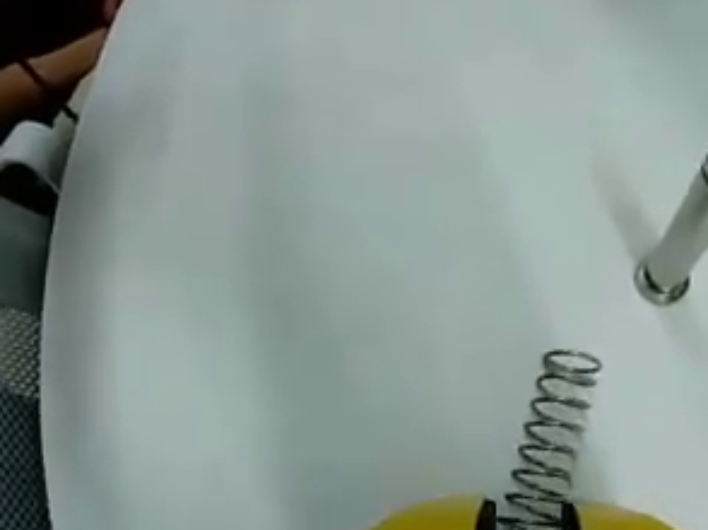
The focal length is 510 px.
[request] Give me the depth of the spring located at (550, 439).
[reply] 121 mm.
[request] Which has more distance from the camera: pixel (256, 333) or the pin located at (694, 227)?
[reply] Pixel (256, 333).
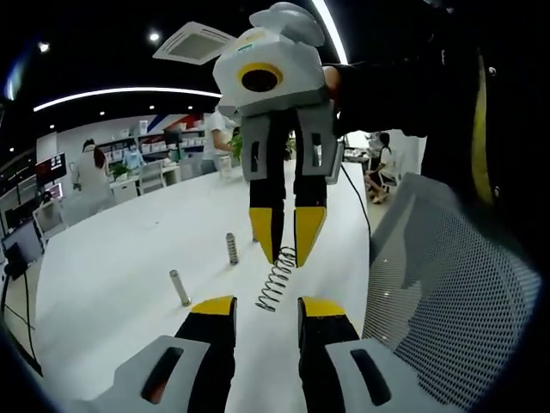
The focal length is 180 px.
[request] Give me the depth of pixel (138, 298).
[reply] 214 mm.
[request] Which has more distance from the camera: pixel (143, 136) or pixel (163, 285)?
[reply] Pixel (143, 136).
